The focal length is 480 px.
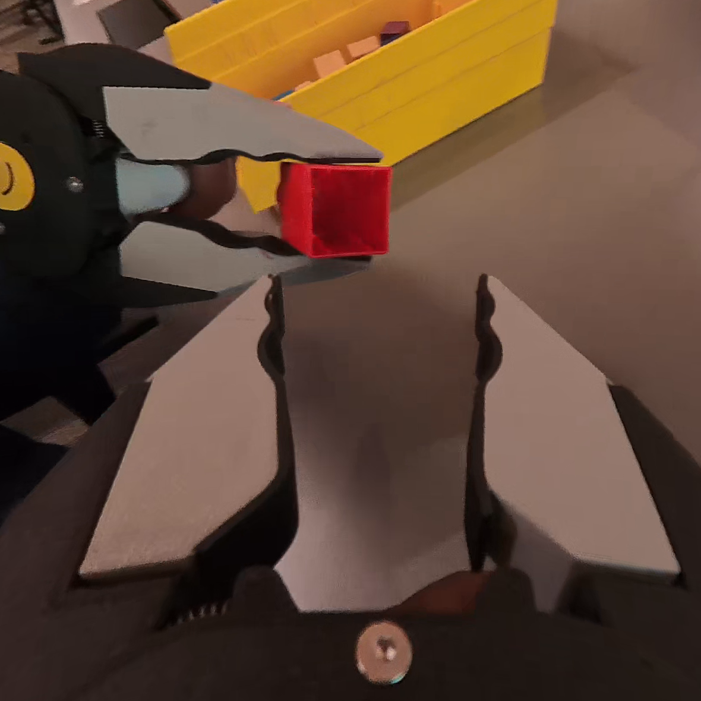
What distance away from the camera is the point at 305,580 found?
25.5cm

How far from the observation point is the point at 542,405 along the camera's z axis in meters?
0.09

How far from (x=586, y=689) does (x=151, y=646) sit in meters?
0.04

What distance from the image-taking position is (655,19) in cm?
41.6

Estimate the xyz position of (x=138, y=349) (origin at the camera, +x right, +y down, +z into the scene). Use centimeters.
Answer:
(-21.5, -0.5, 50.9)

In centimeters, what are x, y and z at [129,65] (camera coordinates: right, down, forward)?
(-7.7, -10.1, 16.9)

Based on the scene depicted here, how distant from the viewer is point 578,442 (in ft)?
0.26

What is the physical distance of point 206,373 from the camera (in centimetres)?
9.6

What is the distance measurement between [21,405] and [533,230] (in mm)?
436

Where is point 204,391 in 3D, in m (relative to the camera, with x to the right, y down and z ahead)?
(-0.027, 0.007, 0.092)

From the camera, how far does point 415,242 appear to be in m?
0.35

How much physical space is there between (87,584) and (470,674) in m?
0.05

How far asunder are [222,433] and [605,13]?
1.896ft

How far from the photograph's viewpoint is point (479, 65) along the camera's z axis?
1.191 feet

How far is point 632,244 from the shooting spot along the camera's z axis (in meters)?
0.30

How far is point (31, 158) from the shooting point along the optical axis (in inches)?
7.31
